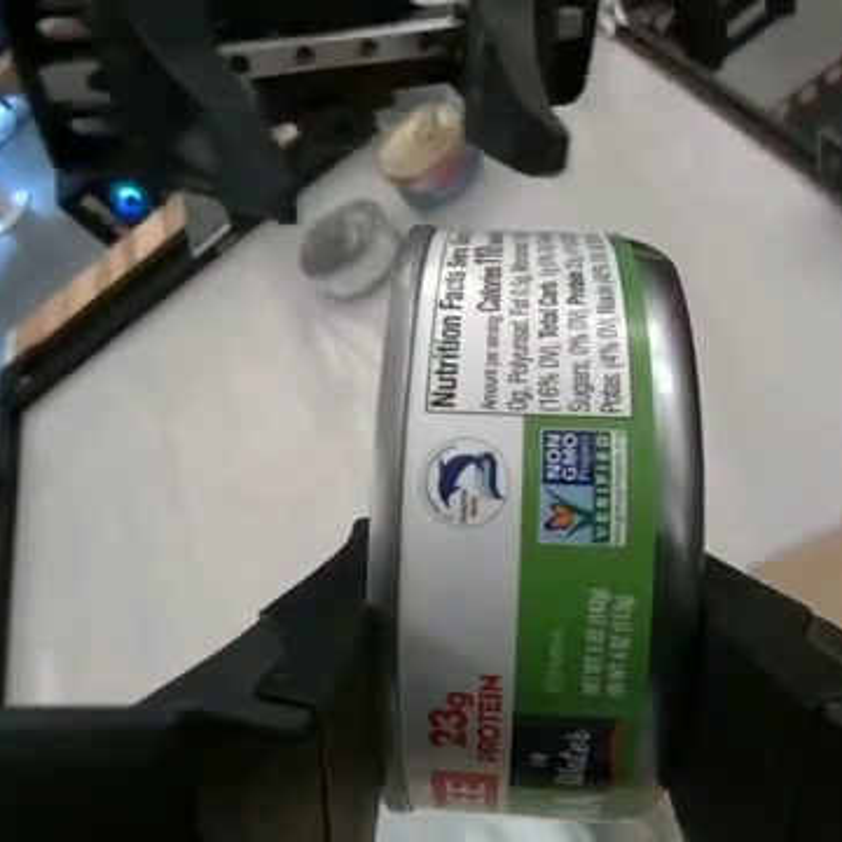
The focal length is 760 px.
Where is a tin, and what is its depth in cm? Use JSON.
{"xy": [539, 452], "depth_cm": 7.3}
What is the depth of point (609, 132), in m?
0.60
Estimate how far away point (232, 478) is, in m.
0.62
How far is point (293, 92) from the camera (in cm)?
25.2
